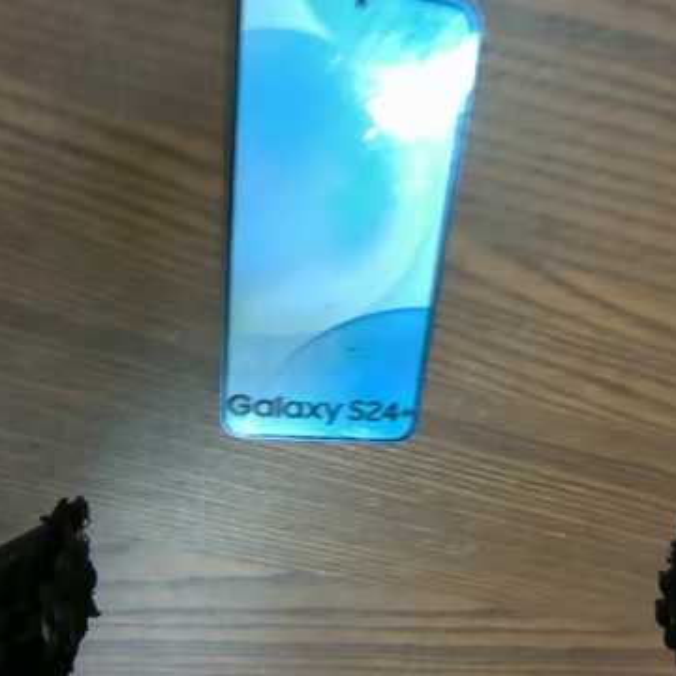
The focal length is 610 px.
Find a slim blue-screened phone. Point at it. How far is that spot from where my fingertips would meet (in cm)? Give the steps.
Where the fingertips would meet: pixel (380, 555), depth ≈ 9.5 cm
Slim blue-screened phone: pixel (357, 66), depth ≈ 19.1 cm
Ahead = object depth - fingertip depth = 19.1 - 9.5 = 9.6 cm
Right of the fingertips ≈ -0.8 cm
Down from the fingertips ≈ -11.9 cm
Distance = sqrt(ahead^2 + right^2 + down^2) = sqrt(9.6^2 + (-0.8)^2 + (-11.9)^2) = 15.3 cm
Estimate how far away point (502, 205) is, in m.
0.223
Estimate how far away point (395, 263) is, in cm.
21.6
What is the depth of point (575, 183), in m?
0.224
